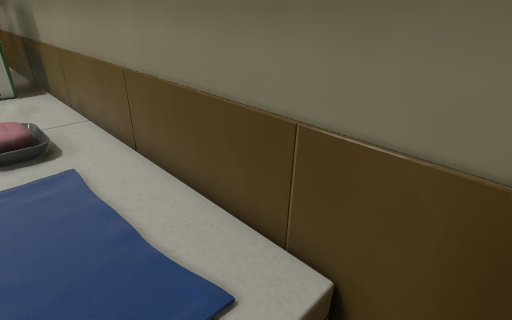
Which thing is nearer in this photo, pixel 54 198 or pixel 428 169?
pixel 428 169

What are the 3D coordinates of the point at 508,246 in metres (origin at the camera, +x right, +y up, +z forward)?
(0.132, -0.045, 0.157)

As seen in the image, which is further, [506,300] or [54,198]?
[54,198]

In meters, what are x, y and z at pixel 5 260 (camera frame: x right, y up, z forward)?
(-0.213, -0.086, 0.256)

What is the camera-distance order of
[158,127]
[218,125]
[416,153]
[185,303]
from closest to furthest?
[416,153], [185,303], [218,125], [158,127]

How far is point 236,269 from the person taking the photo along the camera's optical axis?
0.26 metres

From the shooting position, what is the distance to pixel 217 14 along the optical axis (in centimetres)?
26.2

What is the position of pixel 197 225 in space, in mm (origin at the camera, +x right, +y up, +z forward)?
(-60, -68, 311)

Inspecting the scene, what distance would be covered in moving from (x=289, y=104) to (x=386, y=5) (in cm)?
9.3

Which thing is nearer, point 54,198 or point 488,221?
point 488,221

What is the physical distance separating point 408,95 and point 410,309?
0.15 meters

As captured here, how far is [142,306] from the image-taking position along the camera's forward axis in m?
0.22

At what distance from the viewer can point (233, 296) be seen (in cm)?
23.4

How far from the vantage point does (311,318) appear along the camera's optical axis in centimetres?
23.5

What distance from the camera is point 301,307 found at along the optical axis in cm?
22.7

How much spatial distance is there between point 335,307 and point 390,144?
15.7cm

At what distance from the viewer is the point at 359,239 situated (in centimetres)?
22.2

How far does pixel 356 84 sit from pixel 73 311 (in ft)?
0.82

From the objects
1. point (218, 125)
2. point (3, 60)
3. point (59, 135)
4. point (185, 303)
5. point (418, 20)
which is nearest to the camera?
point (418, 20)

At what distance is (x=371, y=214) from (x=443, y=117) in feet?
0.26

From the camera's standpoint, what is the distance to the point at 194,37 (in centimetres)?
29.4

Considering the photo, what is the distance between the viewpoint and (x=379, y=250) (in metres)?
0.21

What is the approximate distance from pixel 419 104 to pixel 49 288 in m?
0.29
